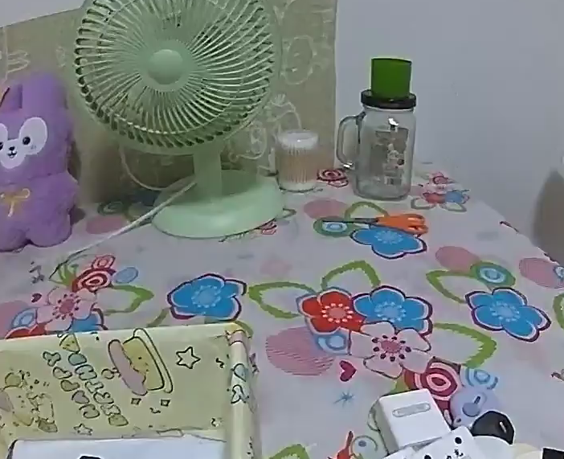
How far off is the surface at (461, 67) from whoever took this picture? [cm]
Looks like 74.3 centimetres.
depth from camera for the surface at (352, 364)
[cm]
I'd estimate 37.5 centimetres.
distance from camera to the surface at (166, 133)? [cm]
Roughly 49.1 centimetres.
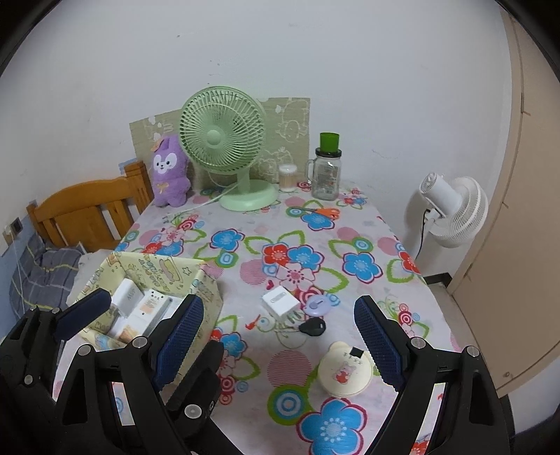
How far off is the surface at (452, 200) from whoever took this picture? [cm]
Looks like 55.1 centimetres.
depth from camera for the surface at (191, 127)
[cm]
I'd estimate 40.4 centimetres.
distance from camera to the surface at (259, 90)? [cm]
Roughly 51.7 centimetres.
